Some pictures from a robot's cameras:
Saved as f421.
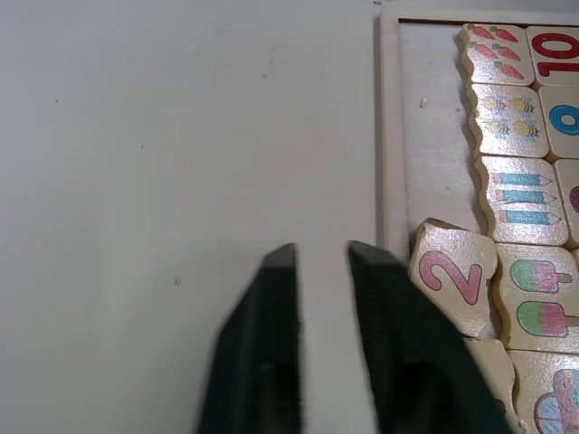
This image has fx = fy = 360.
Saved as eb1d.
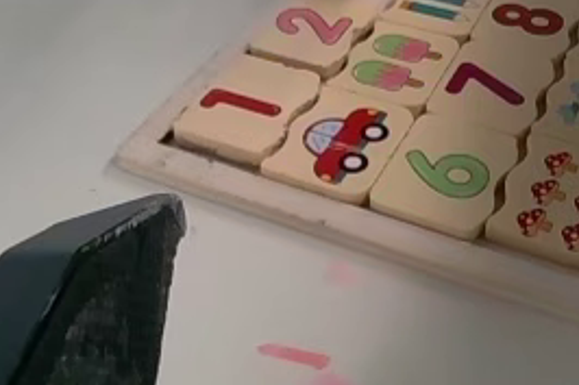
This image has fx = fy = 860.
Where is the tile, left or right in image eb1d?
right

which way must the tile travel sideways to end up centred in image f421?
left

